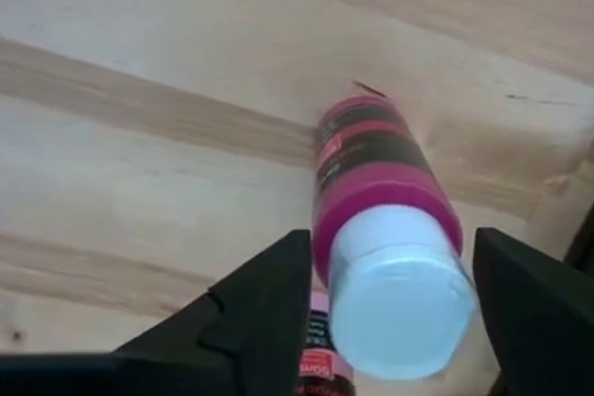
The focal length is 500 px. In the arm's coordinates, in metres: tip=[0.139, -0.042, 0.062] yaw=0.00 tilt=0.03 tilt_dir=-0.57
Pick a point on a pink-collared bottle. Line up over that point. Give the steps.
Pink-collared bottle: pixel (387, 239)
Spot straight below the gripper: (405, 253)
Error right in the picture ≈ -0.006 m
Error up in the picture ≈ 0.013 m
Picture right, in the arm's axes = (cos(yaw), sin(yaw)) = (cos(0.00), sin(0.00)) = (1.000, 0.000)
Picture up, in the arm's axes = (-sin(yaw), cos(yaw)) = (0.000, 1.000)
Move = error right * picture right + error up * picture up = -0.006 * (1.000, 0.000) + 0.013 * (0.000, 1.000) = (-0.006, 0.013) m
Goal = tip + move = (0.139, -0.042) + (-0.006, 0.013) = (0.133, -0.029) m
Length of the move = sqrt((-0.006)^2 + 0.013^2) = 0.014 m
Already lined up (within 0.02 m)? 0.014 < 0.02, so yes
